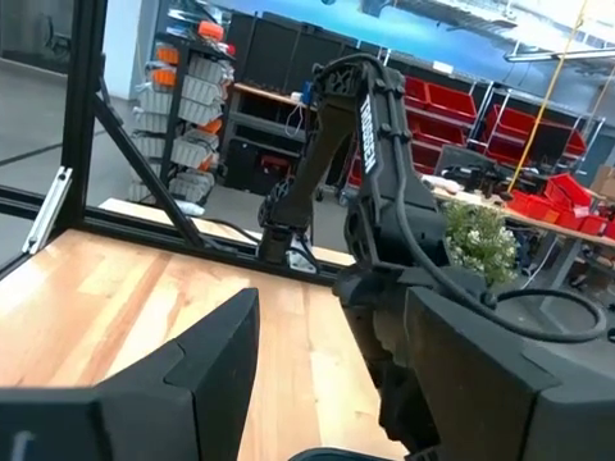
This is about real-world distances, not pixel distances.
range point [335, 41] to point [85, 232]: 321.6 centimetres
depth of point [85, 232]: 64.4 centimetres
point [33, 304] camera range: 45.8 centimetres
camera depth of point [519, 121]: 352.9 centimetres
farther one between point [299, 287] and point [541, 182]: point [541, 182]
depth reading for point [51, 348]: 40.7 centimetres
